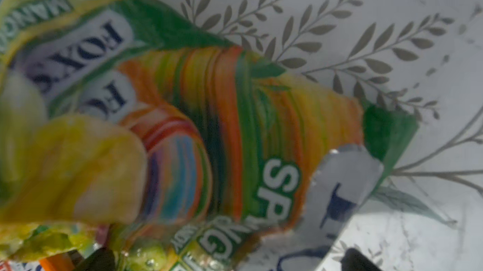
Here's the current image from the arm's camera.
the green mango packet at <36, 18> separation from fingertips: 10.2 cm
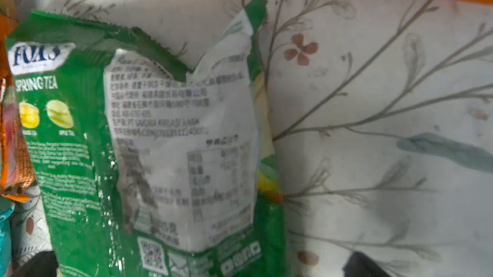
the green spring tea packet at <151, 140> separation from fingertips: 4.3 cm
